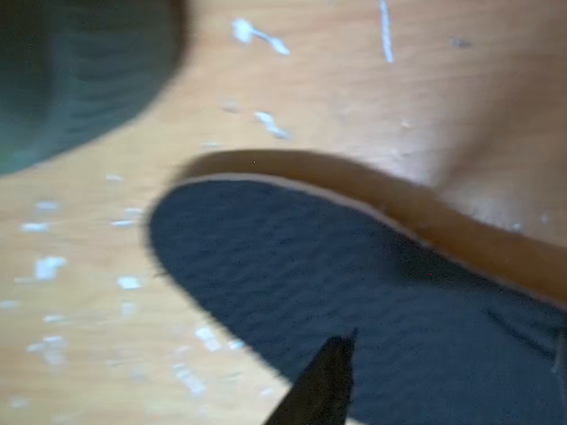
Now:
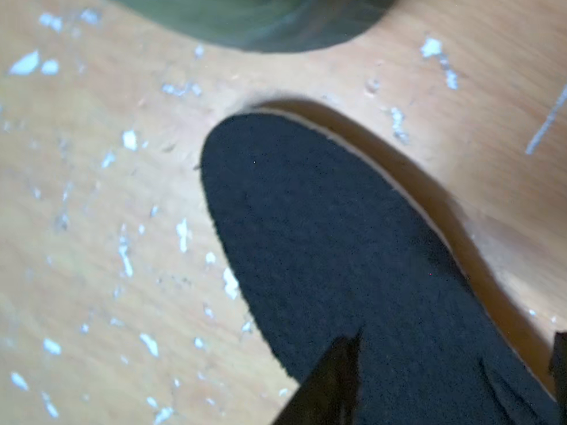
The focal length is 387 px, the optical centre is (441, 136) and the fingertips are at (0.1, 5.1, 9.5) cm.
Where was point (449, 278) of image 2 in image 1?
[406, 248]
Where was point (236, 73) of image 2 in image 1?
[145, 176]
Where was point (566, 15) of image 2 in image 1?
out of view
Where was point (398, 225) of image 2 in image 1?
[328, 223]
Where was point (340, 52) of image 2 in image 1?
[186, 96]
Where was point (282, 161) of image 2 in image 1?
[207, 227]
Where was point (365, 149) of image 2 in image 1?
[257, 169]
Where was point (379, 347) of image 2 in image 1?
[393, 350]
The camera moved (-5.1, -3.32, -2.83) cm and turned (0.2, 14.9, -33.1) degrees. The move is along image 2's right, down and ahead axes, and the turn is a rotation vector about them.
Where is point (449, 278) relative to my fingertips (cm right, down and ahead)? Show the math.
Match in image 1: (406, 248)
Lens distortion: small
Without the rotation = (406, 248) rotated by (-0.2, -14.9, 33.1) degrees = (243, 188)
Shift in x = 243 - 449 = -206 px
Pixels from centre = 243 - 441 = -198 px
Depth = (focal length × move right - pixels from centre × move ahead) / shift = (387 × (-5.1) - (-198) × (-2.83)) / (-206) = (-1973.7 - 560.34) / (-206) = -2534.04 / (-206) = 12.3 cm
Right of the camera ≈ 0.3 cm
Down from the camera ≈ 4.2 cm
Offset = (right, down, depth) - fingertips = (0.3, 4.2, 12.3) - (0.1, 5.1, 9.5) = (0.2, -0.9, 2.8) cm
Would the fingertips close on that exact spot? no
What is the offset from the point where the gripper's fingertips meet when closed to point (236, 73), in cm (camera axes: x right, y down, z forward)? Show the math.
Match in image 1: (145, 176)
Lens distortion: small
Without the rotation = (145, 176) rotated by (-0.2, -14.9, 33.1) degrees = (-17, -62)
Shift in x = -17 - 236 = -253 px
Pixels from centre = -17 - 441 = -458 px
Depth = (focal length × move right - pixels from centre × move ahead) / shift = (387 × (-5.1) - (-458) × (-2.83)) / (-253) = (-1973.7 - 1296.14) / (-253) = -3269.84 / (-253) = 12.9 cm
Right of the camera ≈ -6.9 cm
Down from the camera ≈ -1.9 cm
Offset = (right, down, depth) - fingertips = (-6.9, -1.9, 12.9) - (0.1, 5.1, 9.5) = (-7.0, -7.0, 3.4) cm
Would the fingertips close on that exact spot? no
